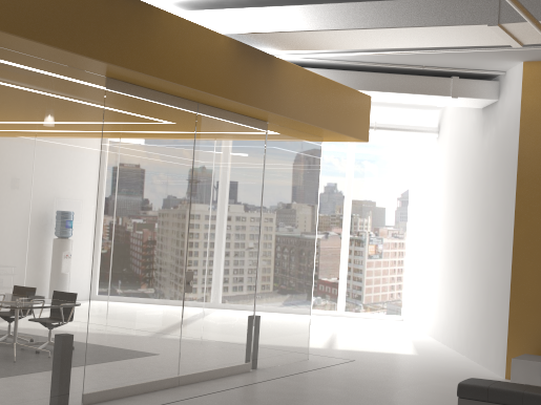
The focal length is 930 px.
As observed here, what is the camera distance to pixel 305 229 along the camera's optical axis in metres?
13.4

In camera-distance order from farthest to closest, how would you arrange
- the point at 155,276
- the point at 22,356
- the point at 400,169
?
the point at 400,169, the point at 155,276, the point at 22,356

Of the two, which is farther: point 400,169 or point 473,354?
point 400,169

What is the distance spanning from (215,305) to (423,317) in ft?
28.2

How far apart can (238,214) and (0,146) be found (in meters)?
4.26

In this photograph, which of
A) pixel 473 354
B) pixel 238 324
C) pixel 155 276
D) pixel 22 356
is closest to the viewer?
pixel 22 356

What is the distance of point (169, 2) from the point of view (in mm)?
11102

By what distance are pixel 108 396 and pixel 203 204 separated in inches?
102

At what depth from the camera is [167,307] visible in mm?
10439

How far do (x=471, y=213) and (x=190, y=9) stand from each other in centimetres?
664

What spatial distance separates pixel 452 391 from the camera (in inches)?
462

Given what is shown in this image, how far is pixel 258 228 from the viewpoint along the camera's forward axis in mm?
12236

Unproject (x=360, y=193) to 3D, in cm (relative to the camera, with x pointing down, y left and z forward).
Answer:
(-21, -205, 2132)

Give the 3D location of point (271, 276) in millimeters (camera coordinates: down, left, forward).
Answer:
(999, -11, 12593)

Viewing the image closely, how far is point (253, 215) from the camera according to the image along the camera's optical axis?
12.1 metres

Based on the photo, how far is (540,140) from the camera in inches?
519

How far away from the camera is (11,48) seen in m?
8.03

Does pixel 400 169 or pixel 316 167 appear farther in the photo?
pixel 400 169

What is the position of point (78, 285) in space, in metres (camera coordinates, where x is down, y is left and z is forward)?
(0.81, 1.88, 9.04)

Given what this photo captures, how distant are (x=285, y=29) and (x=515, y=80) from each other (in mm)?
4877

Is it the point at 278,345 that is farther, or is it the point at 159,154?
the point at 278,345

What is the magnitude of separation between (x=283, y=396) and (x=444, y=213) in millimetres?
8073

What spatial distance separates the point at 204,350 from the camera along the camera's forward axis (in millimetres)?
11175
